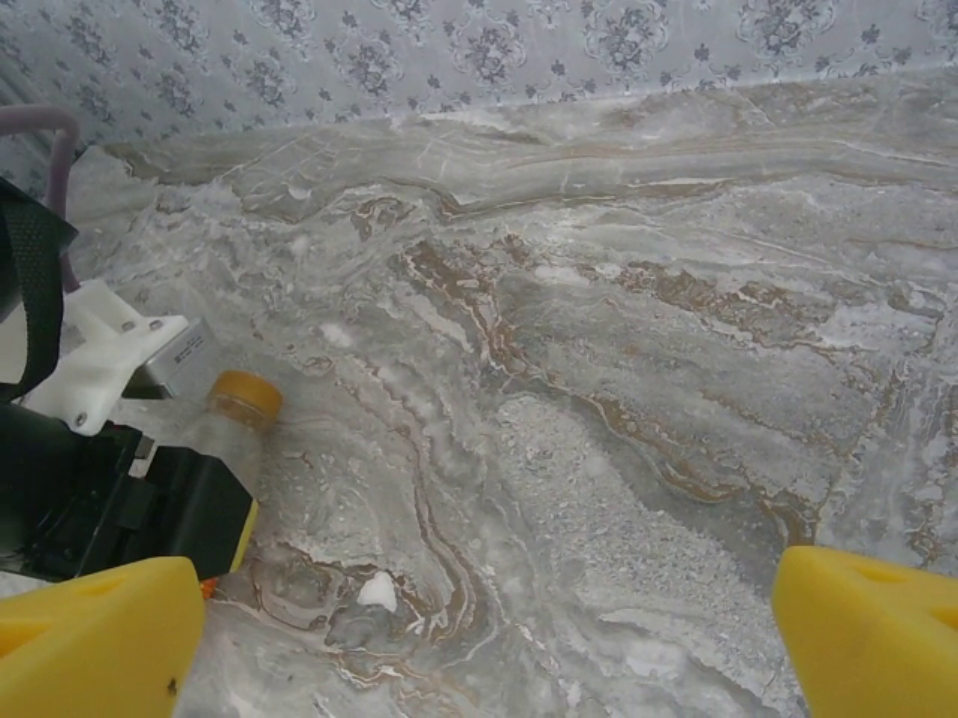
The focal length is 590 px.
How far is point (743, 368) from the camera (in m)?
0.313
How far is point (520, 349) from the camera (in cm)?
35.6
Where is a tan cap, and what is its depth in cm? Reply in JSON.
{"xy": [241, 385], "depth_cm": 33.7}
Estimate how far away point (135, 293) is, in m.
0.486
